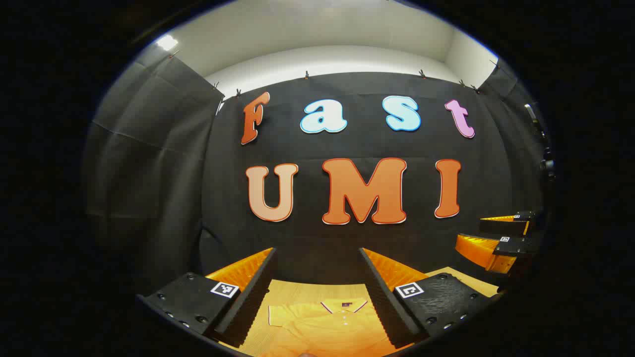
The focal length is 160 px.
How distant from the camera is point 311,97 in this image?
75.1cm

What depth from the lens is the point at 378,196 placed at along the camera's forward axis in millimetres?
657

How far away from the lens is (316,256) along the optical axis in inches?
26.87

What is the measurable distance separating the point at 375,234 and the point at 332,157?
1.460ft

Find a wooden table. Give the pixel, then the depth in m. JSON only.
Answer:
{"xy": [302, 290], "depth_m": 0.565}

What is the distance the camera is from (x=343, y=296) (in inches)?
19.78

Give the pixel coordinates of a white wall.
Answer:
(327,57)

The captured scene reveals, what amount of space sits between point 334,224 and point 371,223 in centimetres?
16.7

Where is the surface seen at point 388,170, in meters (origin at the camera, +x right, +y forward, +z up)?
(0.316, 0.658, 0.060)

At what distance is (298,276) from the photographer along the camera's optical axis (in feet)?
2.244

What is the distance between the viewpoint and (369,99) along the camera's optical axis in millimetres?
695

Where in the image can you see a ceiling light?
[167, 43]

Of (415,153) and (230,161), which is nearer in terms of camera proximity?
(415,153)

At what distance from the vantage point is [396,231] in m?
0.641

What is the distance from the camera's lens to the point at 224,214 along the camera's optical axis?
73.7 centimetres

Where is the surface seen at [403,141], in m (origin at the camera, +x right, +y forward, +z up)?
(0.408, 0.656, 0.219)

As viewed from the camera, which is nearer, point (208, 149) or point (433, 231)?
point (433, 231)

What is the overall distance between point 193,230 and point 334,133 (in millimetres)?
953

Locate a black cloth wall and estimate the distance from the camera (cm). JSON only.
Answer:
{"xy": [347, 238], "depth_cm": 67.5}

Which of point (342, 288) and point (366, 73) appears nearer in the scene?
point (342, 288)

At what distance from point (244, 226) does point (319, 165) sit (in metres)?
0.516
